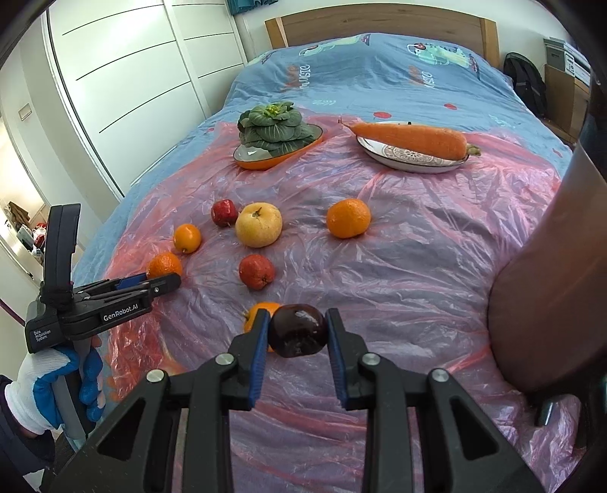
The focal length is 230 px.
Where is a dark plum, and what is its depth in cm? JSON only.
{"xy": [297, 333], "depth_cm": 10.4}
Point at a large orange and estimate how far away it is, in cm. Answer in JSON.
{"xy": [164, 266], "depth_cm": 23.3}
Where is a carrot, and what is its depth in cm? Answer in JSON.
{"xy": [410, 138], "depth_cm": 28.6}
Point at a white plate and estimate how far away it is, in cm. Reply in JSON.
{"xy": [414, 159], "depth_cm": 28.0}
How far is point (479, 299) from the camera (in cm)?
15.6
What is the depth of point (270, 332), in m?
0.11
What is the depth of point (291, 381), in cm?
15.8
